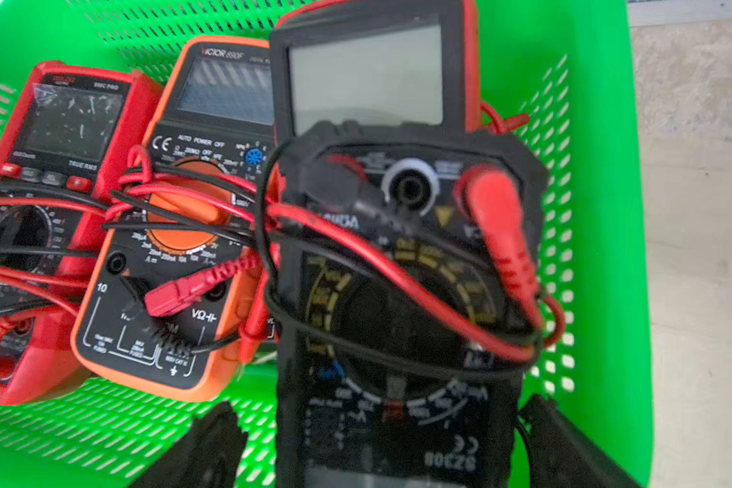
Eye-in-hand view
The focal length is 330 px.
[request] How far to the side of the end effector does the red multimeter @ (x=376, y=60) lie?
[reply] Laterally, the red multimeter @ (x=376, y=60) lies away from the gripper tips by 0.3 centimeters left.
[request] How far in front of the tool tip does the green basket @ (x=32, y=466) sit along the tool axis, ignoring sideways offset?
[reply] The forward offset of the green basket from the gripper's fingertips along the approach axis is 1.8 centimeters.
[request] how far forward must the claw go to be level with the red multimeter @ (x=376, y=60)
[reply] Looking down the gripper's axis, the fingertips are behind the red multimeter @ (x=376, y=60) by 8.2 centimeters.
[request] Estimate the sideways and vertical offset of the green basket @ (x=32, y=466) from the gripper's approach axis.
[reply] The in-plane displacement from the gripper axis to the green basket @ (x=32, y=466) amounts to 14.7 centimeters left and 5.2 centimeters down.
